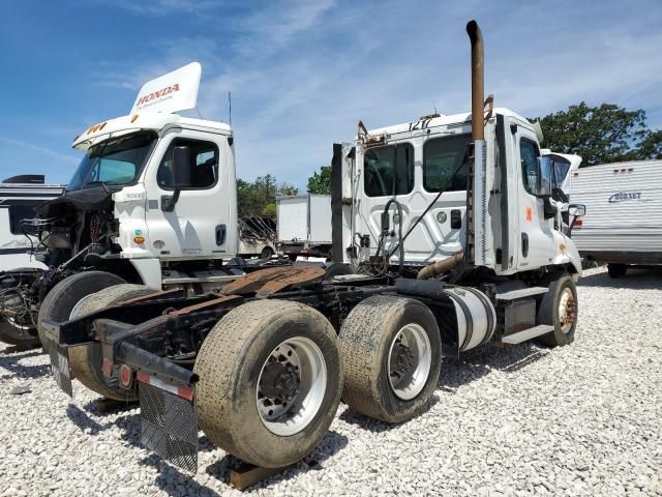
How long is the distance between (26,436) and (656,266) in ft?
55.4

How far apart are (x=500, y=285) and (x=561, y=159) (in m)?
2.41

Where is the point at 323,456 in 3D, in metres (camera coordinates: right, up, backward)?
(-0.05, -1.46, -3.67)

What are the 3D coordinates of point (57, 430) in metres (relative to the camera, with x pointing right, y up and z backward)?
(-2.24, -1.48, -4.26)

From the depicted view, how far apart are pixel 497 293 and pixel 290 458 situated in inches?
143

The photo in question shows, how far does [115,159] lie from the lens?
6.69 meters

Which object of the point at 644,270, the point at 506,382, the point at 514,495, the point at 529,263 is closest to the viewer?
the point at 514,495

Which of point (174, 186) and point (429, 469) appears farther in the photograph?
point (174, 186)

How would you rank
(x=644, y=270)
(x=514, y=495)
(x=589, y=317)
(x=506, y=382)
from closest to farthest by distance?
(x=514, y=495) → (x=506, y=382) → (x=589, y=317) → (x=644, y=270)

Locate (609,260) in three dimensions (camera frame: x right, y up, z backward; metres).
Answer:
(7.41, -0.32, -13.84)

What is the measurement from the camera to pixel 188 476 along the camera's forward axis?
3385mm

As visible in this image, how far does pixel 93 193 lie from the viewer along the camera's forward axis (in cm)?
630

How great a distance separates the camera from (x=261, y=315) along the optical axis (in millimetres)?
3217

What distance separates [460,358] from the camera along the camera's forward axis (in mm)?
6395

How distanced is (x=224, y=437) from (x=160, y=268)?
391 cm

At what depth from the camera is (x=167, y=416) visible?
287 centimetres

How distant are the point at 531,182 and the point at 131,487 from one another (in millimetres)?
5351

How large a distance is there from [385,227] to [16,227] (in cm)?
782

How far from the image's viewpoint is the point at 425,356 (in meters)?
4.53

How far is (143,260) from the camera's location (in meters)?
6.23

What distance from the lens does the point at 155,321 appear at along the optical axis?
336 centimetres

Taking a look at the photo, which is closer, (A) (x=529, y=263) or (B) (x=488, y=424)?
(B) (x=488, y=424)
